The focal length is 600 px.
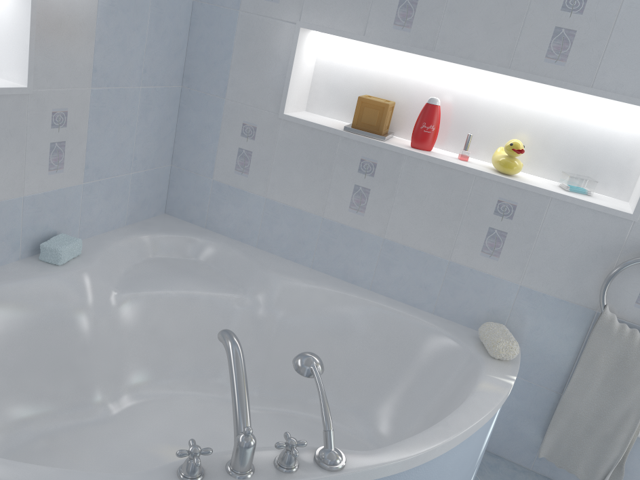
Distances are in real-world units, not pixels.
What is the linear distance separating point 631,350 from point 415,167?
0.91 metres

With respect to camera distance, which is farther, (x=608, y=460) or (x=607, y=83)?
(x=608, y=460)

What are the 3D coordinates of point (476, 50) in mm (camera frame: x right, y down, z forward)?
(510, -616, 1956)

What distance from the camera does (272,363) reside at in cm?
220

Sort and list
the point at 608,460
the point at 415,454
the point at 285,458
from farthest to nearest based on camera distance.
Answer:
the point at 608,460
the point at 415,454
the point at 285,458

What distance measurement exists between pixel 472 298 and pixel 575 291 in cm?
34

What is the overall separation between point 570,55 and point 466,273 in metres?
0.79

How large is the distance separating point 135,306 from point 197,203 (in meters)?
0.60

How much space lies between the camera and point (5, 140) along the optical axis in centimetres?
174

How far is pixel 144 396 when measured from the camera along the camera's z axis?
6.85ft

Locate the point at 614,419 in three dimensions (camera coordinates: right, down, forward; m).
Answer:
(0.97, 0.59, 1.99)

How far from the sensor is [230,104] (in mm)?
2356

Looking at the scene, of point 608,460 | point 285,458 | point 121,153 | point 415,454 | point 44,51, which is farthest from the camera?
point 121,153

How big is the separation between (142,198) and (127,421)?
897 mm

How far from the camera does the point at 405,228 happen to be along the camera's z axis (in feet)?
7.21

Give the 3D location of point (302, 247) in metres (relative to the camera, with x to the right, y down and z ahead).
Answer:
(-0.07, 0.03, 2.39)

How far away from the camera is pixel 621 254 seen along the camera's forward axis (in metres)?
1.93

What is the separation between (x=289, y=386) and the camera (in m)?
2.22

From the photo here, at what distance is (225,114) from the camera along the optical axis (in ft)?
7.80

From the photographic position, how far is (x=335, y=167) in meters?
2.25

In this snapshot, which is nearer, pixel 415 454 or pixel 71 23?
pixel 415 454

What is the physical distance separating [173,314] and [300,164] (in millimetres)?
731
